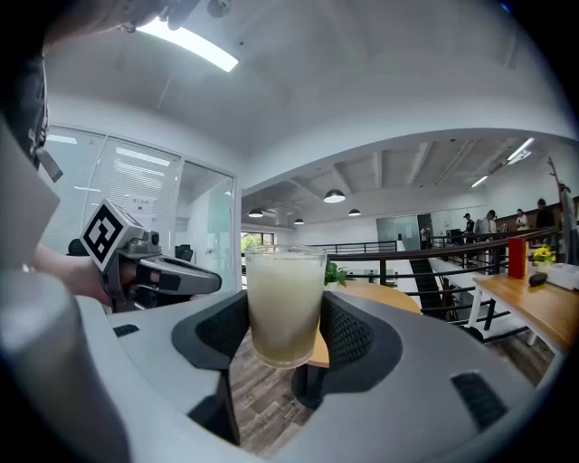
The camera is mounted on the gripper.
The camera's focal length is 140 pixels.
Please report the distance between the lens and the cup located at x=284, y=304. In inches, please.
3.0 in

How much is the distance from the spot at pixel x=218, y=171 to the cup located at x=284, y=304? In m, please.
2.483 m

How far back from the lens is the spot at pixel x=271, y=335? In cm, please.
8.0 cm

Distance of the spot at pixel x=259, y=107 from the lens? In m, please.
1.983 m

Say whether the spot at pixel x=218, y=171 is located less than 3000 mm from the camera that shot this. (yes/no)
yes

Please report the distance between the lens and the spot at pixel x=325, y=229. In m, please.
7.155 m

